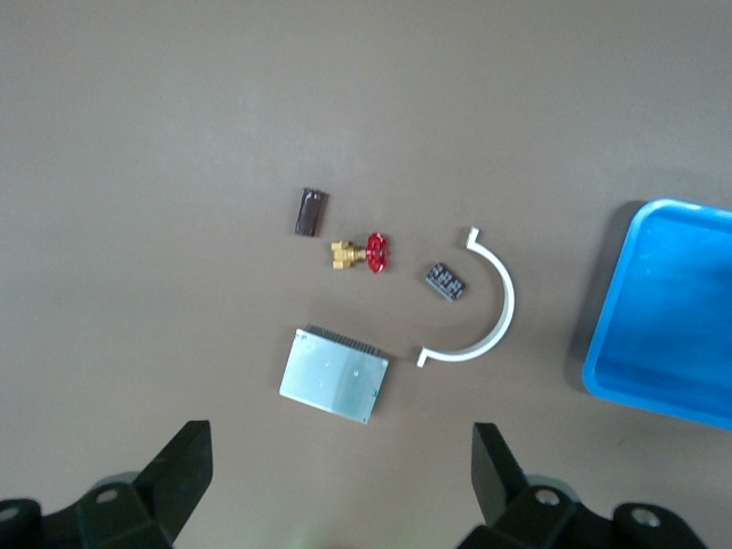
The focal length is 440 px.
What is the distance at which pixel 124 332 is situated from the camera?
0.664 m

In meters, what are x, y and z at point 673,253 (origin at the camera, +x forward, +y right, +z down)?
(0.563, 0.389, -0.033)

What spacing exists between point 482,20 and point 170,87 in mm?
414

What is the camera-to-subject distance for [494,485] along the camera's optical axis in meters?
0.122

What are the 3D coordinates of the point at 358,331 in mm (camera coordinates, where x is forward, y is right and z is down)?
(626, -16, 73)

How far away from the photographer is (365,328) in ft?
2.048

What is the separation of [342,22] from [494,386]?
52.2 centimetres

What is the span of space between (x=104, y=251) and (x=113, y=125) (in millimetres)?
179

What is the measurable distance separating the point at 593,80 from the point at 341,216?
0.356 meters

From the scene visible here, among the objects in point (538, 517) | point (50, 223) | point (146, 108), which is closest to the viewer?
point (538, 517)

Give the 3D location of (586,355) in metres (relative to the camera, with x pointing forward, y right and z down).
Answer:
(0.598, 0.294, 0.103)

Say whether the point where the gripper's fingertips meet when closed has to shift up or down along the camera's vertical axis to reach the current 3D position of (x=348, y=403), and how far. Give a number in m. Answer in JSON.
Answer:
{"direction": "down", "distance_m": 0.107}

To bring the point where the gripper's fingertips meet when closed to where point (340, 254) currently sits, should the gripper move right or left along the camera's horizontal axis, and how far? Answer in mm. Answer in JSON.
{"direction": "left", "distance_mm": 28}

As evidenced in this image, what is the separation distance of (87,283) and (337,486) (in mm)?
485

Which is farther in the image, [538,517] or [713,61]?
[713,61]

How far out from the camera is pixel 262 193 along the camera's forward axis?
1.987ft

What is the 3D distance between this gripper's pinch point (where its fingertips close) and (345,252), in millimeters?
431

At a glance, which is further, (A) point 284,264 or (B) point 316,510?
(B) point 316,510

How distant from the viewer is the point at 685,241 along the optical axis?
559mm

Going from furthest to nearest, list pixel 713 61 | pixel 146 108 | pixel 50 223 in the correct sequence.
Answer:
pixel 50 223, pixel 146 108, pixel 713 61

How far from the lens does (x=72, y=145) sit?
2.039 feet

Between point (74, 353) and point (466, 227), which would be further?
point (74, 353)

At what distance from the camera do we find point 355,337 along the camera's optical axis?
0.628m

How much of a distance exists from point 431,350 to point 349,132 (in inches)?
12.28

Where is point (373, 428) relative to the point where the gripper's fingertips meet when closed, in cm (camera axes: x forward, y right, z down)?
(48.5, 1.6, 15.6)

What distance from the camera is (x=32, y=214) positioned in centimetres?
64.5

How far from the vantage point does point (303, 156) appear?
0.591m
